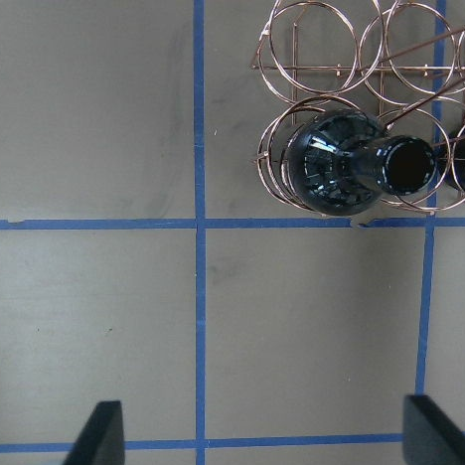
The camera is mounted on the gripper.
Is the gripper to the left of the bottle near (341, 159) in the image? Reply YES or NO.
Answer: YES
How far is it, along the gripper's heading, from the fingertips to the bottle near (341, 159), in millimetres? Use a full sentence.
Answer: Measured along the approach axis, the fingertips are short of the bottle near (341, 159) by 129 millimetres.
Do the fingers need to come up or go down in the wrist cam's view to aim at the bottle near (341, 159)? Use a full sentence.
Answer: Pointing the TCP at the bottle near (341, 159) means moving it in the image up.
